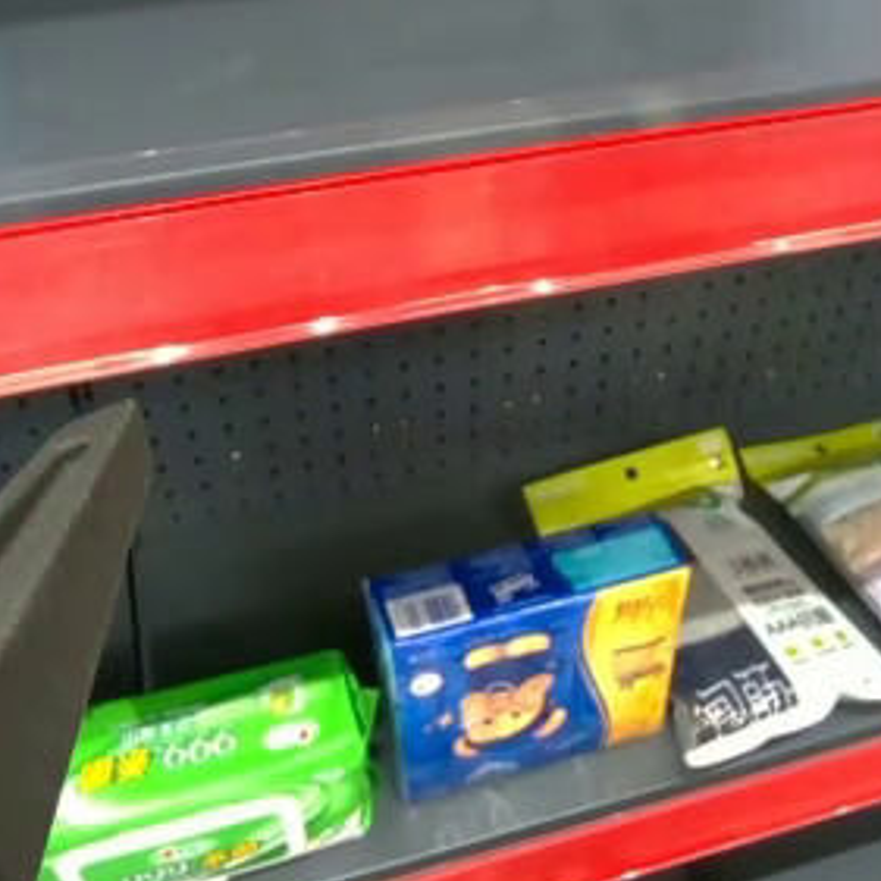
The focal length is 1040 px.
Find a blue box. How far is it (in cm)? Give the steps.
Position in the image: (522, 631)
Edges: (388, 690), (677, 621)
Apparent size = √((677 − 388)² + (690 − 621)²) = 297 px
Real size ≈ 15.5 cm
Depth = focal length × real size / apparent size = 1040 × 15.5 / 297 = 54.3 cm
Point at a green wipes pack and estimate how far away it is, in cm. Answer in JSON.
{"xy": [214, 788], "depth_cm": 48.5}
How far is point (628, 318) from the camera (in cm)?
67.8
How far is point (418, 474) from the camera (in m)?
0.70
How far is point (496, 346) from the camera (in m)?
0.66
